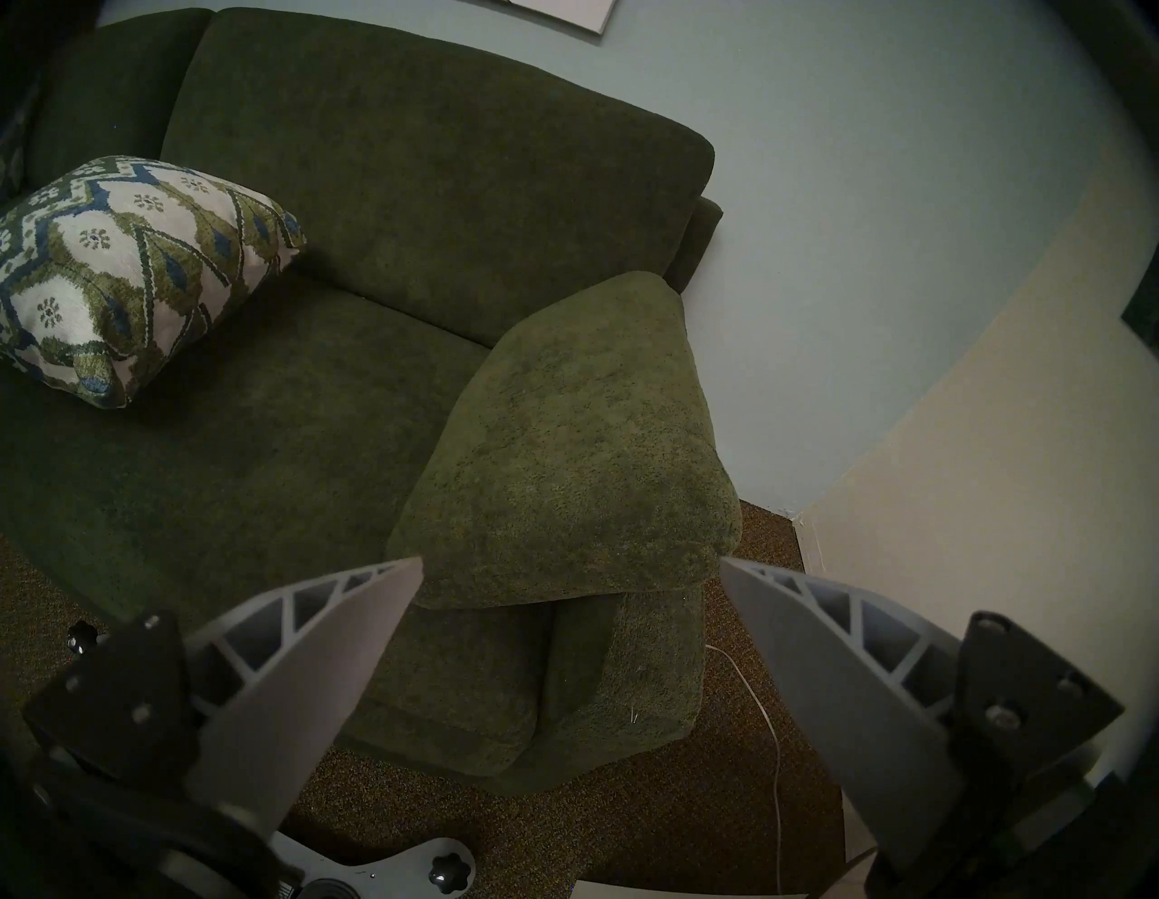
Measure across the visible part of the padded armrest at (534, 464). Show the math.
Physical size ≈ 27.1 cm
Edge pixels: (407, 501), (708, 415)
Apparent size = √((708 - 407)² + (501 - 415)²) = 313 px
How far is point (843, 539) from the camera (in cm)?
130.8
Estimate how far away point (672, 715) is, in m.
0.34
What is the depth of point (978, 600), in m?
0.81
